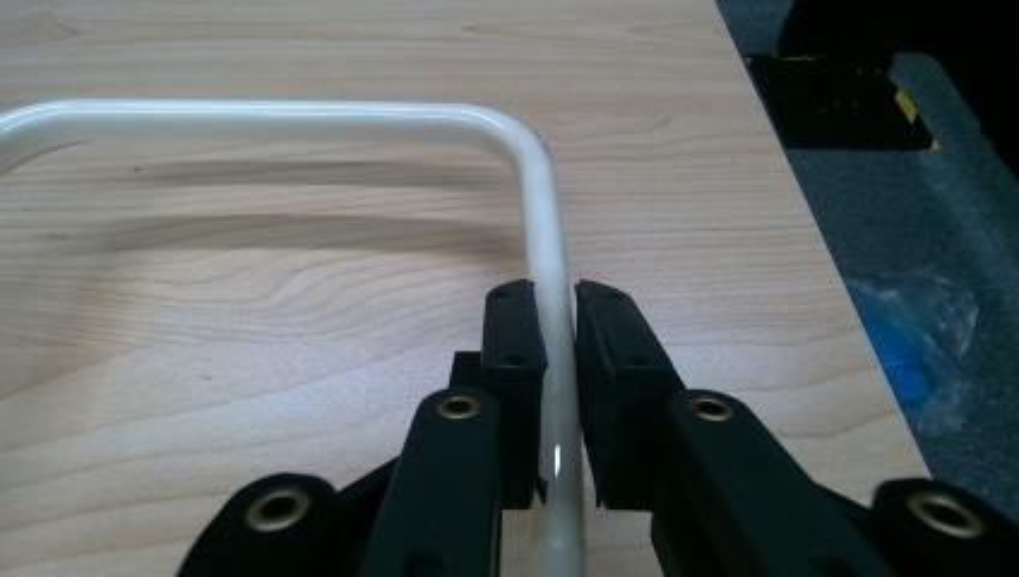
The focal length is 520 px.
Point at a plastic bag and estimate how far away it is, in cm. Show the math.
Pixel: (914, 306)
Edge pixels: (903, 276), (965, 417)
Apparent size = sqrt((965 - 903)**2 + (417 - 276)**2) = 154 px
Actual size ~ 18.6 cm
Distance from the camera = focal length * actual size / apparent size = 520 * 18.6 / 154 = 62.8 cm
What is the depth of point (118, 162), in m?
0.190
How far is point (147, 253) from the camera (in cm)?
16.9
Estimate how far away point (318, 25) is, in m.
0.237
